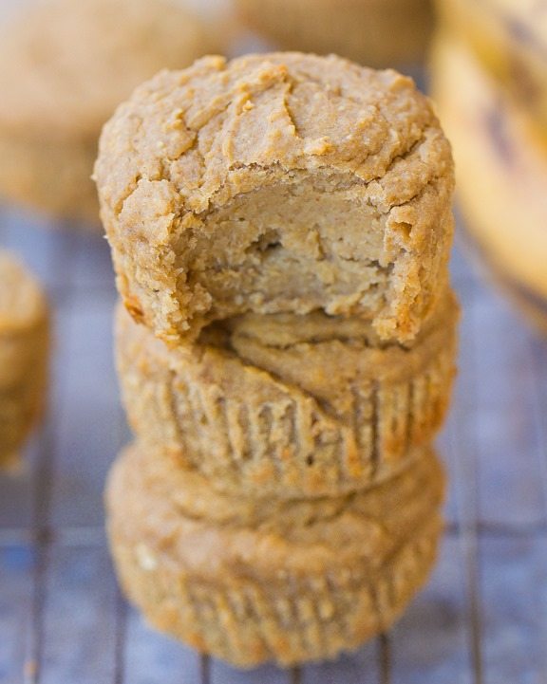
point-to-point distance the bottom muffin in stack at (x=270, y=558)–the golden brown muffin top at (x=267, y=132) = 9.7 centimeters.
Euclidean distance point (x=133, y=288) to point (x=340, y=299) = 4.1 centimeters.
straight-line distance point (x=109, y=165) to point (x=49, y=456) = 16.0 centimeters.
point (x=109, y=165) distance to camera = 33.0 centimeters.
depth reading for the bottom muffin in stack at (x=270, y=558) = 36.8 centimeters.
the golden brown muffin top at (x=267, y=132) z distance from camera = 32.0 centimeters.
